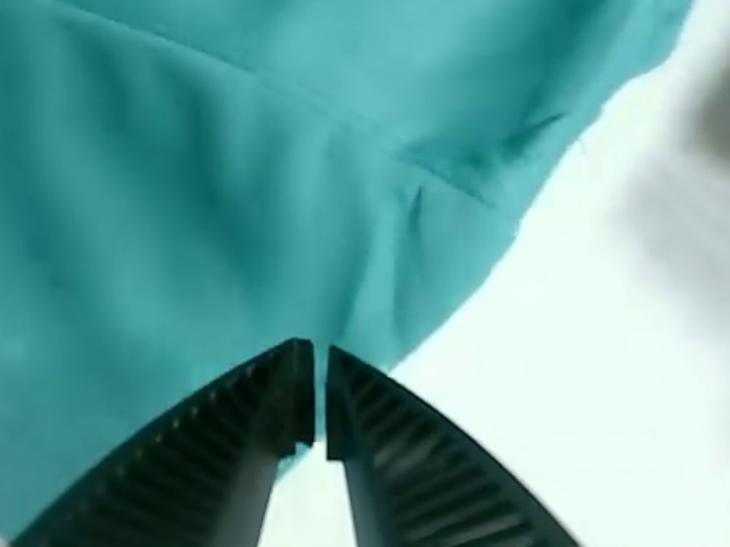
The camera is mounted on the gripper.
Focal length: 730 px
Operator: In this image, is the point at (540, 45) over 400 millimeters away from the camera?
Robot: nope
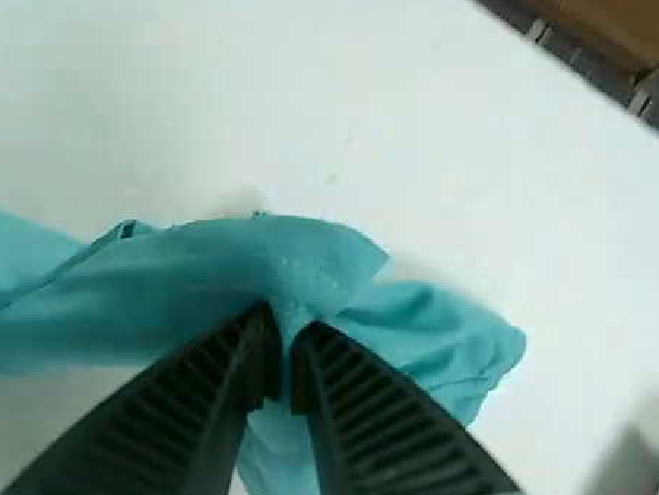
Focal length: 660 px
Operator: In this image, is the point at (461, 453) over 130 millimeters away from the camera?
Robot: nope
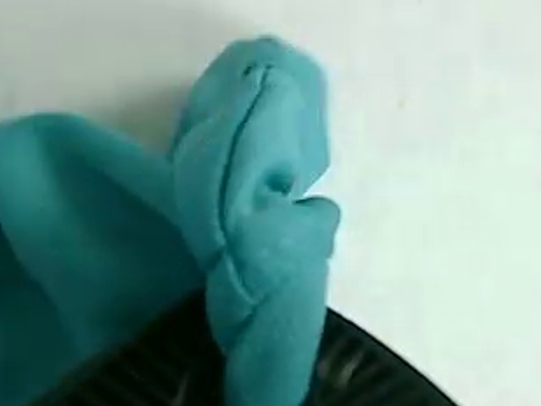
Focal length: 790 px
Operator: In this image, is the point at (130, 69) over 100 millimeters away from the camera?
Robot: yep
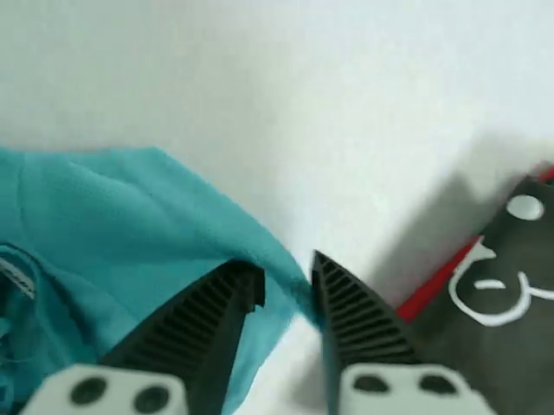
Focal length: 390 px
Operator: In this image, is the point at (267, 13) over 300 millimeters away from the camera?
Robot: nope
